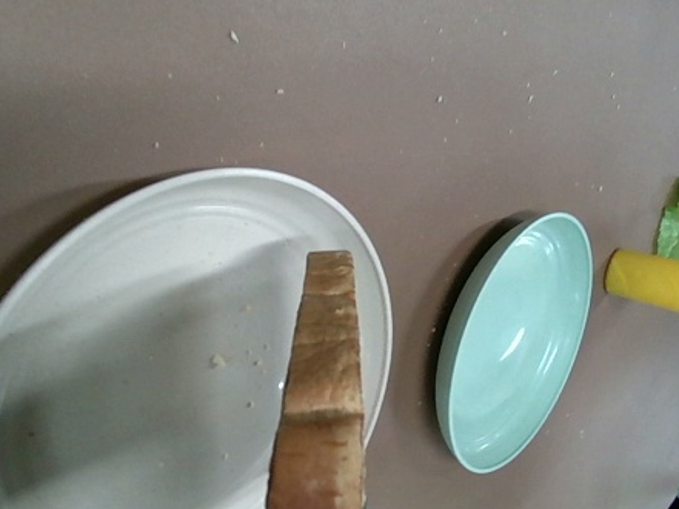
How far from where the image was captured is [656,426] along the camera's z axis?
0.967 m

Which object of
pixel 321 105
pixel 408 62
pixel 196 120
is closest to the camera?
pixel 196 120

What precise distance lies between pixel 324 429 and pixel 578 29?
0.401 meters

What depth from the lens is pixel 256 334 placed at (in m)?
0.270

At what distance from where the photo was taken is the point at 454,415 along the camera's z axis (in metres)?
0.415

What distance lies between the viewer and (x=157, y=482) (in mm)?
248

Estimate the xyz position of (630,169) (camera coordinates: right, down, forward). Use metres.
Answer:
(0.279, -0.081, 0.568)

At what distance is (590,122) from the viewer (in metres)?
0.480

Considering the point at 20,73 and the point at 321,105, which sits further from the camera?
the point at 321,105

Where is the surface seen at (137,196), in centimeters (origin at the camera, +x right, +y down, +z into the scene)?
(-6.4, -1.8, 19.4)

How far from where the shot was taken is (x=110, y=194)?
0.213 meters

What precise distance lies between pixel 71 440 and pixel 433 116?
0.782ft

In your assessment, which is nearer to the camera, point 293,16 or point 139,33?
point 139,33

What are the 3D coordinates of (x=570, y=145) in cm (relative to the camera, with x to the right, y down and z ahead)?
(17.9, -8.4, 46.3)

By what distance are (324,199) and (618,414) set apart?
681mm

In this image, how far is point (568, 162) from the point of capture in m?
0.468

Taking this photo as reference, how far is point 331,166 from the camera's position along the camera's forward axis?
287 mm

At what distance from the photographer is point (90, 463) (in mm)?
223

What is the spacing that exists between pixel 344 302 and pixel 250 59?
0.119 metres

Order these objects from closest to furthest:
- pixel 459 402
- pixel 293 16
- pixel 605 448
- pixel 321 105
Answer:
pixel 293 16
pixel 321 105
pixel 459 402
pixel 605 448

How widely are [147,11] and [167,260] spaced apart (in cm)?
8.7

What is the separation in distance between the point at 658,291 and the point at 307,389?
1.725ft
